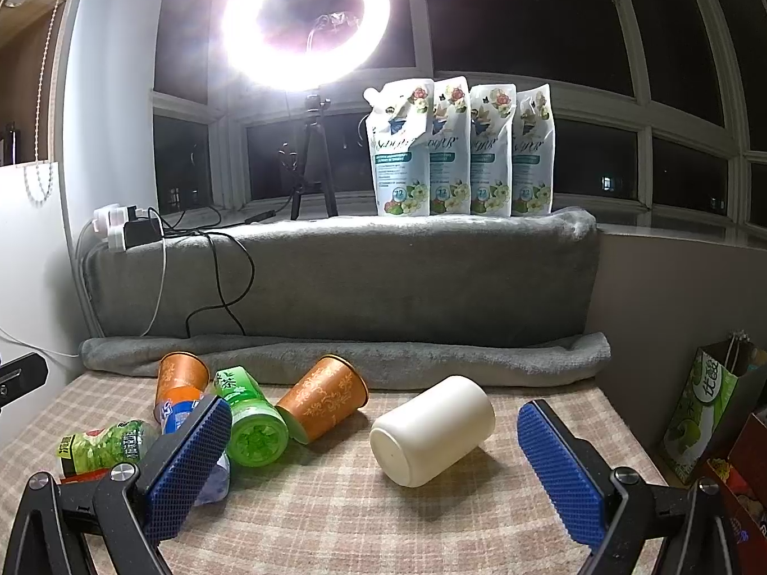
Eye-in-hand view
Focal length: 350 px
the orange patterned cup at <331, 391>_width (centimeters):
6
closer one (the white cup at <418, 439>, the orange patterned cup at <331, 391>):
white cup
